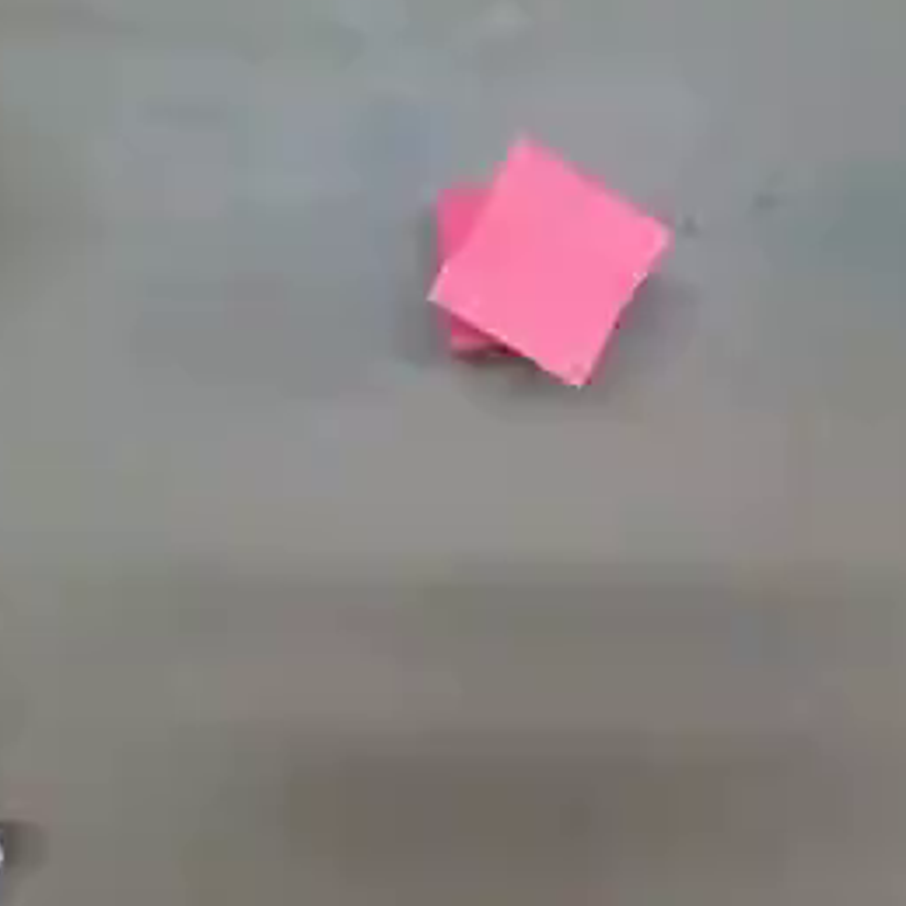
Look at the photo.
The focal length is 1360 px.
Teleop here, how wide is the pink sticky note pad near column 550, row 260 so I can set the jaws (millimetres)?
57mm.
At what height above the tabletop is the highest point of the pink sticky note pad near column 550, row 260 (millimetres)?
122mm.
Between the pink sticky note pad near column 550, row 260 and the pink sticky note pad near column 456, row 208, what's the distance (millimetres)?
73mm.
